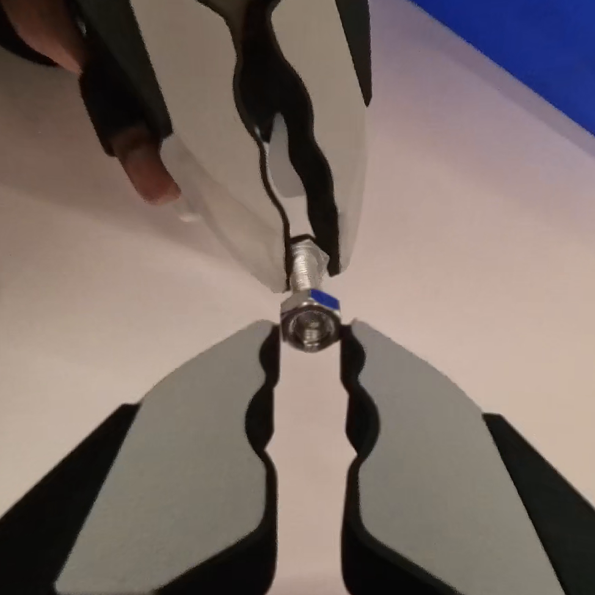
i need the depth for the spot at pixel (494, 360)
It's roughly 359 millimeters from the lens.
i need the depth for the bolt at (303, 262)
It's roughly 160 millimeters from the lens.
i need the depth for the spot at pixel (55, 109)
It's roughly 259 millimeters from the lens.
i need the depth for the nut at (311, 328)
It's roughly 137 millimeters from the lens.
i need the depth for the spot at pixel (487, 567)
It's roughly 60 millimeters from the lens.
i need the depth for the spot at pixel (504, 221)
It's roughly 347 millimeters from the lens.
